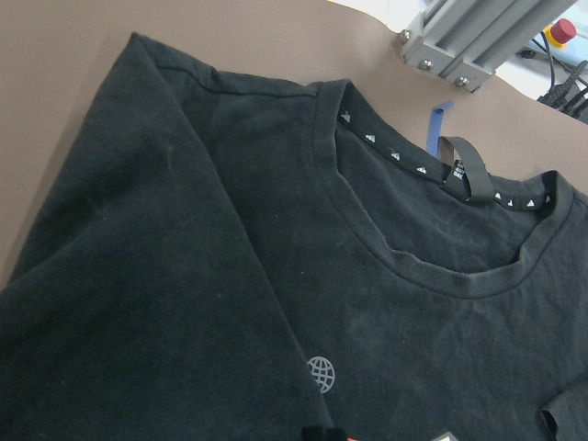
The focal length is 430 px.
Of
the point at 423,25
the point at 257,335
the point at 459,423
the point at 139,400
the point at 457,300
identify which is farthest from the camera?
the point at 423,25

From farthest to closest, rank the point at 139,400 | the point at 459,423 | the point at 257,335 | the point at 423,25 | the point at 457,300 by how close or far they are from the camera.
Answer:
the point at 423,25, the point at 457,300, the point at 459,423, the point at 257,335, the point at 139,400

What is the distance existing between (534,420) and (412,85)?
0.233 m

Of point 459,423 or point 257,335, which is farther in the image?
point 459,423

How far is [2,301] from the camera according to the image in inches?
6.78

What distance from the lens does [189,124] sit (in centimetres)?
23.2

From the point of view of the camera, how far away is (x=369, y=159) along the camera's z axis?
277mm

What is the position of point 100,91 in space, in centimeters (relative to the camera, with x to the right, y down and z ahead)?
(-10.0, -6.8, 22.1)

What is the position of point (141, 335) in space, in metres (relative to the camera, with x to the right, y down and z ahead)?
(-0.070, 0.051, 0.194)

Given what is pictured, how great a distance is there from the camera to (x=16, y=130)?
0.680ft

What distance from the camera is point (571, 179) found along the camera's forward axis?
344 mm

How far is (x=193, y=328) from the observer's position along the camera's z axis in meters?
0.201

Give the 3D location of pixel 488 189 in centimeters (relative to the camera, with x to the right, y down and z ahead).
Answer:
(13.1, -2.2, 28.8)

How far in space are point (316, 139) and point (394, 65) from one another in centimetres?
9.8

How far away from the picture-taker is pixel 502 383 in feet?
0.839

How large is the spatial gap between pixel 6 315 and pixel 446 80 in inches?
12.30

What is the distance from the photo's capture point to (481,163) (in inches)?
11.55

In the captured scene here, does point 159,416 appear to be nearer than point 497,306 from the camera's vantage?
Yes

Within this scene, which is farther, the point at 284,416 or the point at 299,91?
the point at 299,91

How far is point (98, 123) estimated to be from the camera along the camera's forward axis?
0.214 m

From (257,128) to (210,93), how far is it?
0.109 ft

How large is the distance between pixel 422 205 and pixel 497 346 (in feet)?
0.323

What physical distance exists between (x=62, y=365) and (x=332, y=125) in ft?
0.635
